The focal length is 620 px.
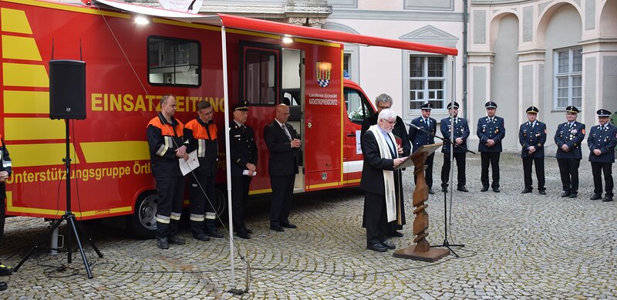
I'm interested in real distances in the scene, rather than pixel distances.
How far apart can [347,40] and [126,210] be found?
3.33 metres

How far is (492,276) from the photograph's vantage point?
19.2 feet

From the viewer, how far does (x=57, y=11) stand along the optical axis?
6.22 m

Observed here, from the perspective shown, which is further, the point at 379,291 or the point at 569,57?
the point at 569,57

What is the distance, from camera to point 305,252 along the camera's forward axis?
6844 millimetres

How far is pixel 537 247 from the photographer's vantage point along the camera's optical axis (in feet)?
23.2

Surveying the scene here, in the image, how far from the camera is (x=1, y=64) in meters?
5.92

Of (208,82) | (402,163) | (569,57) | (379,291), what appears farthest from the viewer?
(569,57)

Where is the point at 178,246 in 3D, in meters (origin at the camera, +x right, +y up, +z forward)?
(-1.50, -1.11, 7.12)

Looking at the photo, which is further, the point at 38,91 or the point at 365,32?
the point at 365,32

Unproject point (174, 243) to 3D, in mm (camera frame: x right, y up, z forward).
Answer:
(-1562, -1089, 7211)

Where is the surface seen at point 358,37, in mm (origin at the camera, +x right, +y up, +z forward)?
(626, 1417, 7777)

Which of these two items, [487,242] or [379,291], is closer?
[379,291]

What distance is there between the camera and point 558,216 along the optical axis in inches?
360

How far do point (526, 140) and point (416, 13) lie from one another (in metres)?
9.06

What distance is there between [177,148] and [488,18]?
1557 cm

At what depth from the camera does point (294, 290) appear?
5.45 meters

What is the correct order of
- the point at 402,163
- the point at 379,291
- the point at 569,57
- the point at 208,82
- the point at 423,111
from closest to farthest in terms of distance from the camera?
the point at 379,291 → the point at 402,163 → the point at 208,82 → the point at 423,111 → the point at 569,57

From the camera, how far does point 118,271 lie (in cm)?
602

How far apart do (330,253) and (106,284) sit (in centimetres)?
240

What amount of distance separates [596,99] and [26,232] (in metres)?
15.1

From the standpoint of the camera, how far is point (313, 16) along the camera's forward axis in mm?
18297

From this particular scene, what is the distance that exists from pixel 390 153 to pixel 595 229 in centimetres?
330
